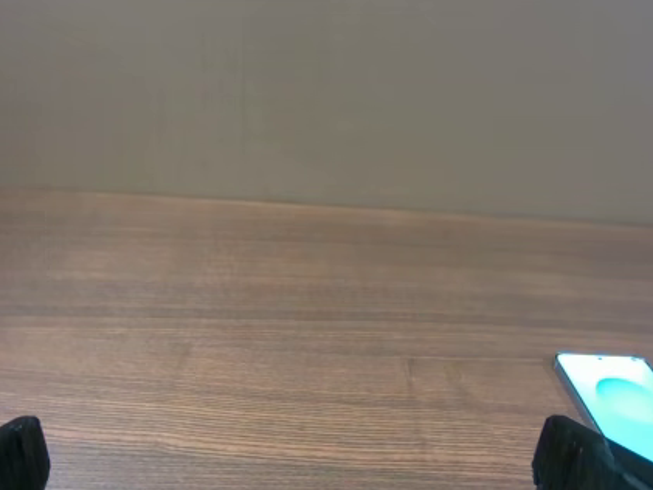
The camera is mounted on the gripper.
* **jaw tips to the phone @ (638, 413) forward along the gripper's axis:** 18.7 cm.
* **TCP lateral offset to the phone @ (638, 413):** Right by 23.1 cm.
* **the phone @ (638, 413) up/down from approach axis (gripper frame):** Down by 16.5 cm.
